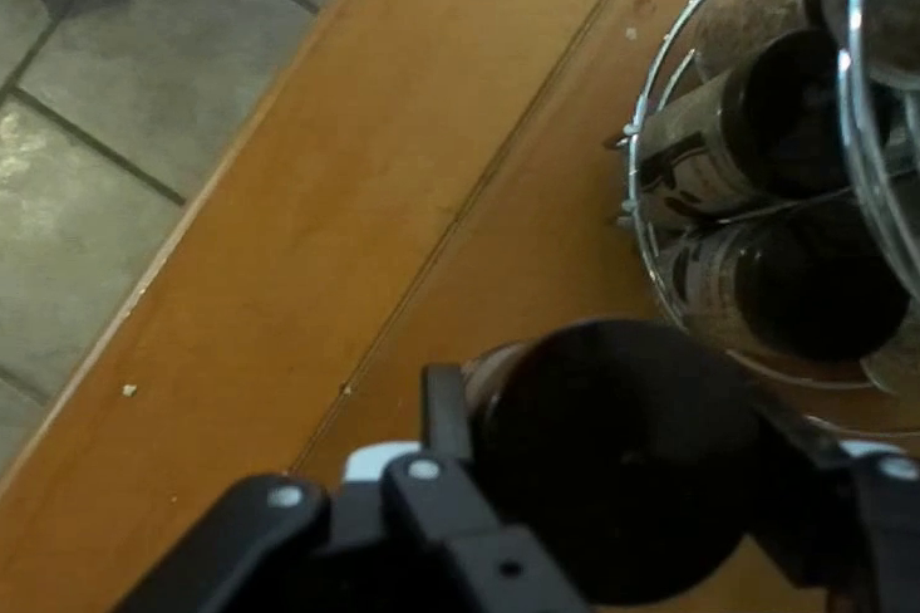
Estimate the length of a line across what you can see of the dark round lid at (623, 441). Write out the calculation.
Physical size ≈ 4.3 cm
Edges: (522, 341), (733, 549)
Size in the image = √((733 − 522)² + (549 − 341)²) = 296 px
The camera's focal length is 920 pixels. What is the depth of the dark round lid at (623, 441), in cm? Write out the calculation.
Distance from the camera = focal length × physical size / size in the image = 920 × 4.3 / 296 = 13.4 cm
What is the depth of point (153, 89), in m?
1.182
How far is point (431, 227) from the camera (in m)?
0.339
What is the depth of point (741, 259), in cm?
25.2
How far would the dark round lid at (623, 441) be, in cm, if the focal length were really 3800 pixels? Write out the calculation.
Distance from the camera = focal length × physical size / size in the image = 3800 × 4.3 / 296 = 55.2 cm
